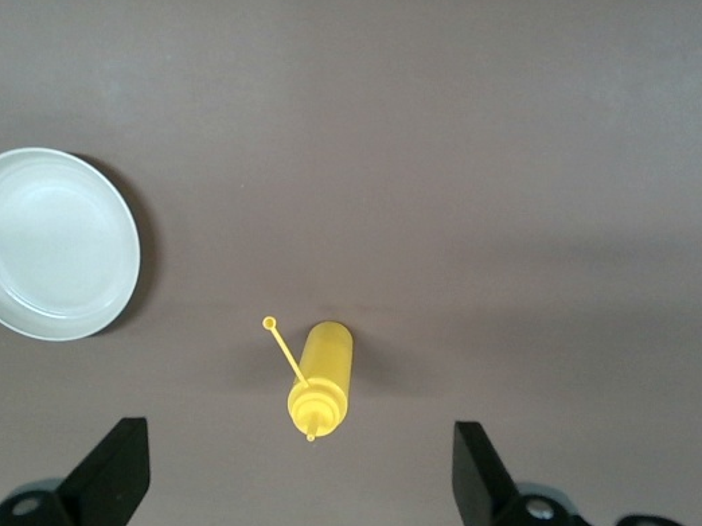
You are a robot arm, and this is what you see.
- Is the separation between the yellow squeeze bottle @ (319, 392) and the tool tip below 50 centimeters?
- yep
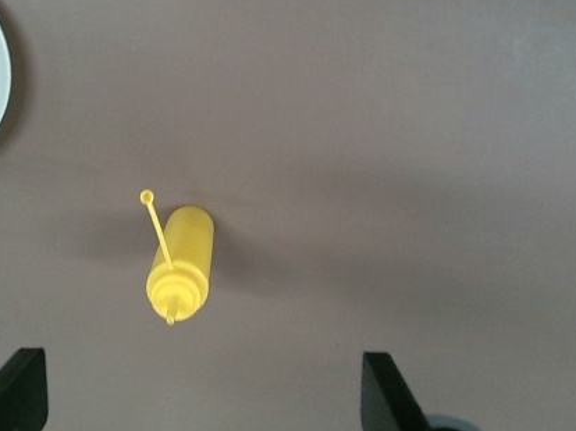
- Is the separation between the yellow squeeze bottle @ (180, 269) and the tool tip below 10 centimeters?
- nope
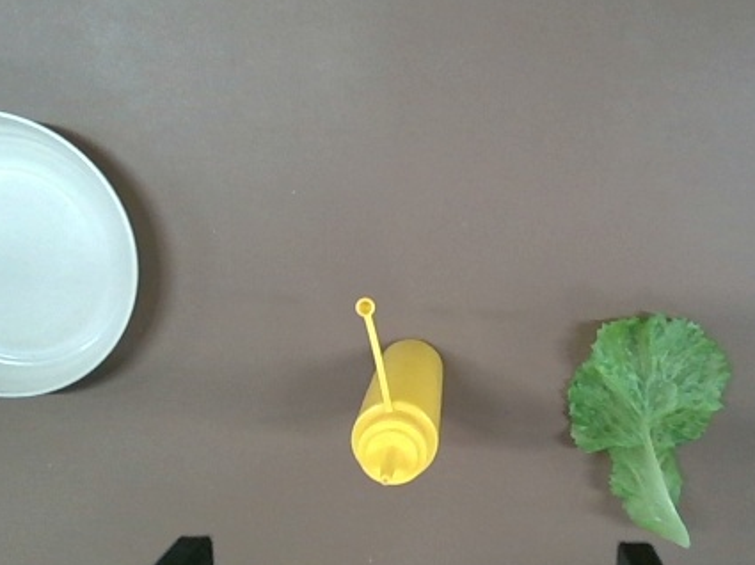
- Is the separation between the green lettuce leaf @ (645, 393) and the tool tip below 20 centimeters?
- nope
